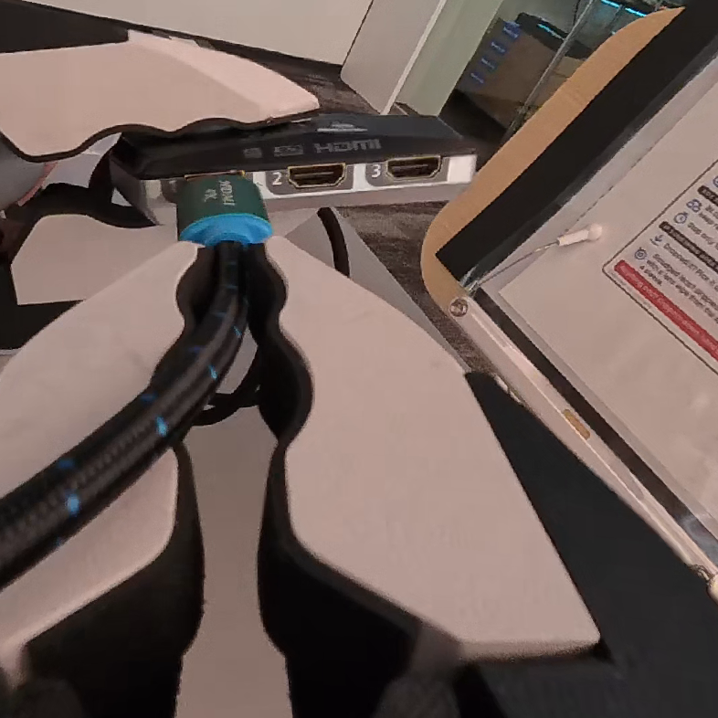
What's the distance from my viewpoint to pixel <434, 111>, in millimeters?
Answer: 3775 mm.
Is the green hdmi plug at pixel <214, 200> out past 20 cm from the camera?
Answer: nope
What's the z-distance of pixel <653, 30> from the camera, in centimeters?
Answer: Estimated at 47.1 cm.
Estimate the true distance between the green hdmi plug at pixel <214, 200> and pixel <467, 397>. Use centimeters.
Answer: Roughly 8.1 cm in a straight line.
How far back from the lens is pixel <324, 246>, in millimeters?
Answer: Estimated at 769 mm.
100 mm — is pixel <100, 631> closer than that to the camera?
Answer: yep
